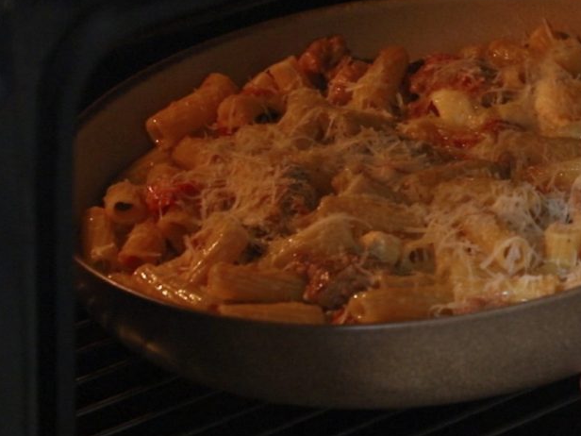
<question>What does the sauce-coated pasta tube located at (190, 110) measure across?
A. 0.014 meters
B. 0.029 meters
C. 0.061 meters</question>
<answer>A.</answer>
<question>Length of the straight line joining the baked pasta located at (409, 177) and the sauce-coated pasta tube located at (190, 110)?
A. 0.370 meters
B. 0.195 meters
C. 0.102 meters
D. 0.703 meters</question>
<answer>C.</answer>
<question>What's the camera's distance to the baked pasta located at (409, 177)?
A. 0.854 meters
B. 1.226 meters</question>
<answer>A.</answer>
